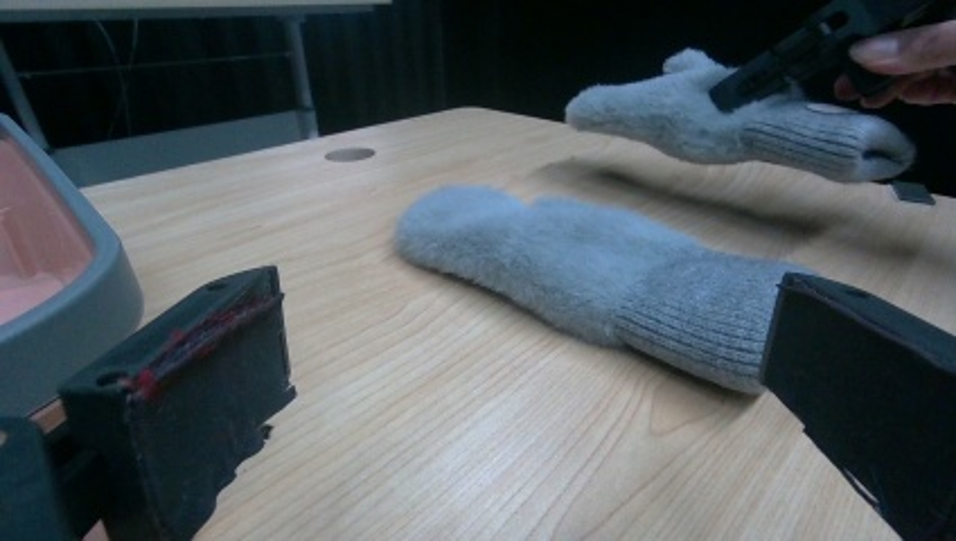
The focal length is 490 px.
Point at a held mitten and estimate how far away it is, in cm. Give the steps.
Pixel: (731, 120)
Edges: (618, 84), (903, 168)
Size in pixels = √((903 − 618)² + (168 − 84)²) = 297 px
True size ≈ 18.3 cm
Distance = focal length × true size ÷ size in pixels = 490 × 18.3 ÷ 297 = 30.2 cm
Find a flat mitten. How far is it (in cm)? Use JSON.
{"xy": [587, 264], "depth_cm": 22.5}
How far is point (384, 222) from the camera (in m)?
0.343
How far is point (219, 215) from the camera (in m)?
0.358
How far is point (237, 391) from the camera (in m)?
0.072
